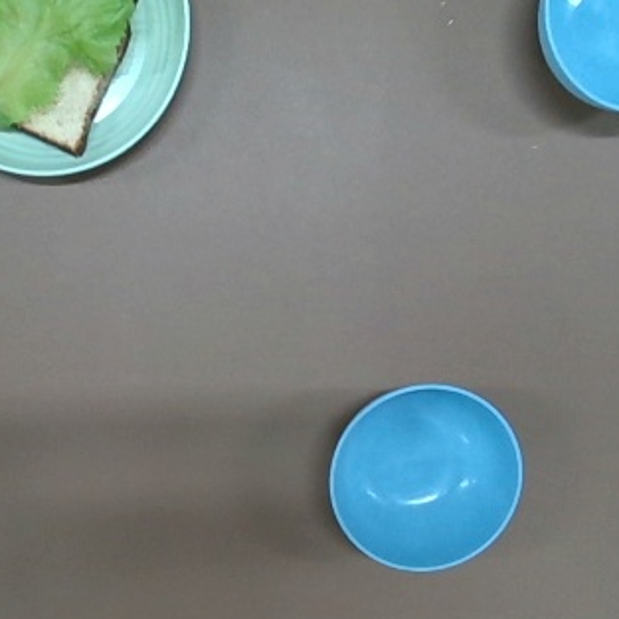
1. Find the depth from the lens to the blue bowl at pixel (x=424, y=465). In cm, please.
roughly 57.6 cm
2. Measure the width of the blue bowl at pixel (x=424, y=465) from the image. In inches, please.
roughly 5.2 in
